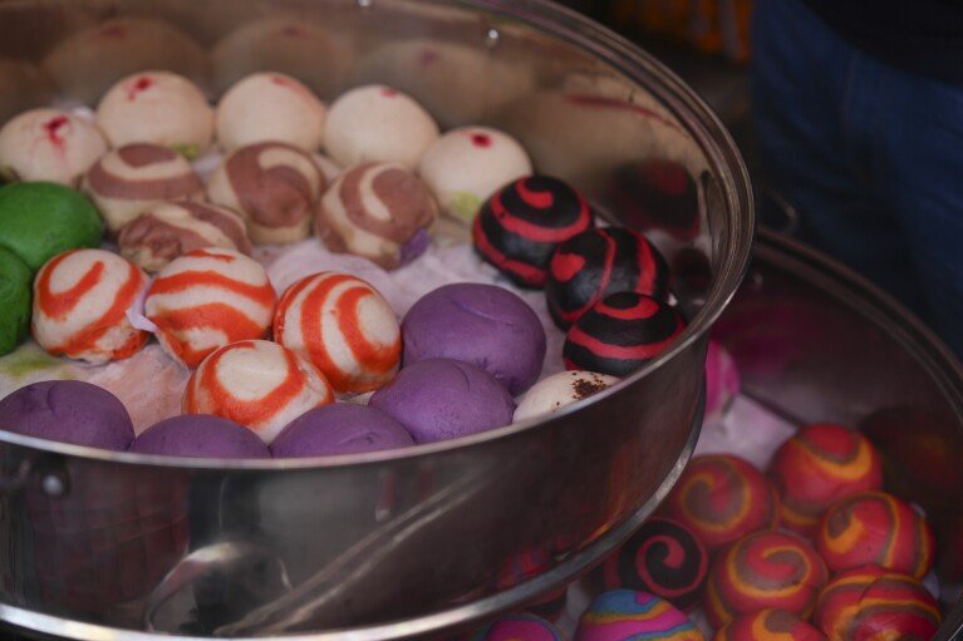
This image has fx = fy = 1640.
What is the real-world size of the brown swirl bun near x=181, y=232 at its longest in inches? A rough figure will do. Number only.
3
What's the camera depth reading for the black and red swirl bun near x=622, y=334 in inches? A rough figure will do. Number only.
35
Can u tell how long the purple bun near x=477, y=333 is
Measure in inches. A rough figure will do. Number only.
3
How much does the black and red swirl bun near x=622, y=334 measure along its longest side in inches? A rough figure will do. Number only.
3
Compute the depth of the multicolored swirl bun near x=256, y=386 in camera coordinates. Measure in inches. A rough figure will do. Number only.
33
Guess the length of the bun with red dot near x=157, y=113. Measure in inches. A rough figure will do. Number only.
3
What is the longest measurement of the multicolored swirl bun near x=256, y=386 in inches? A rough figure will do. Number only.
3
